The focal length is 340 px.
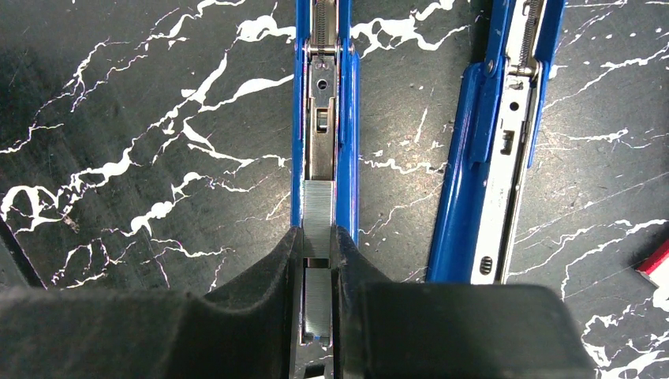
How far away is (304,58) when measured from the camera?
14.9cm

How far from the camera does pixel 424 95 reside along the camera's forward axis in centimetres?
17.2

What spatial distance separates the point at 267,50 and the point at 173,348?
16.7cm

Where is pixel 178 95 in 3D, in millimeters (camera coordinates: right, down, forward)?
(-83, -52, 181)

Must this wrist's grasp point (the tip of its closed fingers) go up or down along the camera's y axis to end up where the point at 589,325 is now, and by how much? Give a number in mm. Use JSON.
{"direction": "down", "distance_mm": 54}

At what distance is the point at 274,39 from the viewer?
0.570 feet

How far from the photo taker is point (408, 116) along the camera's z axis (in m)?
0.174

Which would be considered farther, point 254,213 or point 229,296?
point 254,213

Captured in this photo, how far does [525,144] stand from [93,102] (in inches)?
8.66

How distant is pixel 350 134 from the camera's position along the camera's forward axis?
0.166 meters

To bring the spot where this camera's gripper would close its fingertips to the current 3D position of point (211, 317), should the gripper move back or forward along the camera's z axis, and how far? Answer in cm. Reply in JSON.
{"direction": "back", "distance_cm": 10.6}

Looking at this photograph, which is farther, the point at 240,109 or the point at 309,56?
the point at 240,109

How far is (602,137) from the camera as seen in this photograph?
0.168m

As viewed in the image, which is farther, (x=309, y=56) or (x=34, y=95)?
(x=34, y=95)

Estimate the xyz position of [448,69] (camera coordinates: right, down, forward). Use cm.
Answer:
(5.6, -6.2, 16.9)

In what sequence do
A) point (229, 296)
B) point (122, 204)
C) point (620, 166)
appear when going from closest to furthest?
point (229, 296) < point (620, 166) < point (122, 204)

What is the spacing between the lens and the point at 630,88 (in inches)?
6.47

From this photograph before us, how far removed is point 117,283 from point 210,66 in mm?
137

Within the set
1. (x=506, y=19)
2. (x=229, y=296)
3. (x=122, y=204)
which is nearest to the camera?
(x=229, y=296)

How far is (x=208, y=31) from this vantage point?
176 mm

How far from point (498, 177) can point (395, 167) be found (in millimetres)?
50

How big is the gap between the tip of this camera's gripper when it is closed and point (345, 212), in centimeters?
2.4

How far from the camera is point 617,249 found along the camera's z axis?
0.175 meters

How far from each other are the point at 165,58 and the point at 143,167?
60mm

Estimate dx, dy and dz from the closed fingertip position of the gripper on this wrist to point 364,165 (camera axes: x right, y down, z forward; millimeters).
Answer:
(23, -32, 30)

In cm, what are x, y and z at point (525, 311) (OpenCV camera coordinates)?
(1.8, 1.1, 3.3)

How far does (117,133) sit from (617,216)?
26.9 centimetres
